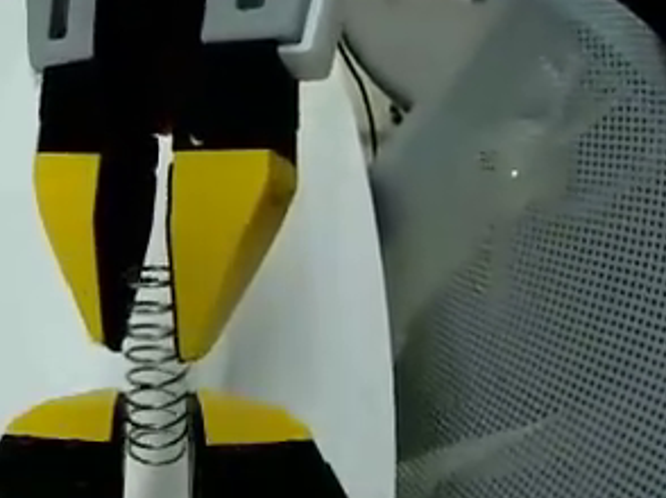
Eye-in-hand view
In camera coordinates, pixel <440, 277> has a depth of 29.4 centimetres.
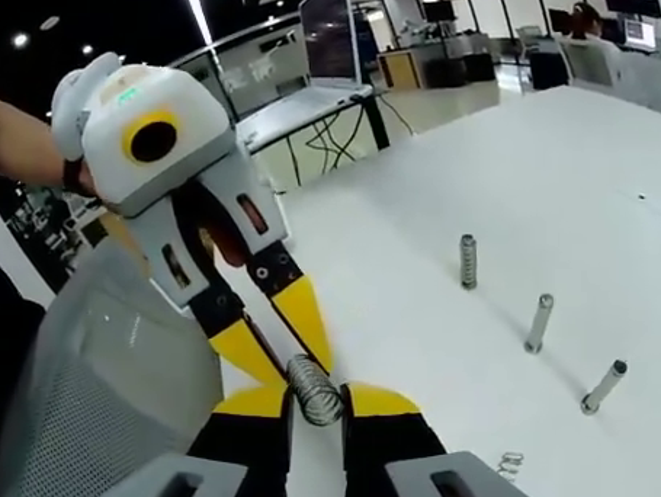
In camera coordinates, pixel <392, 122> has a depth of 329.5 centimetres.
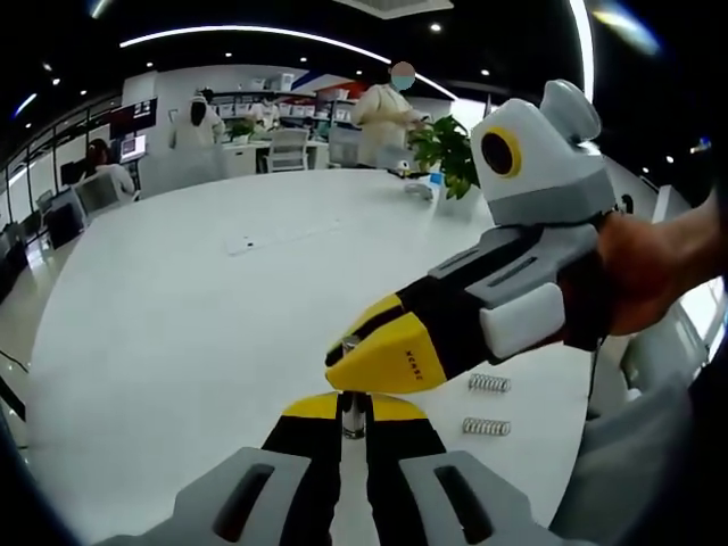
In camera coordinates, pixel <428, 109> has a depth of 491.2 centimetres.
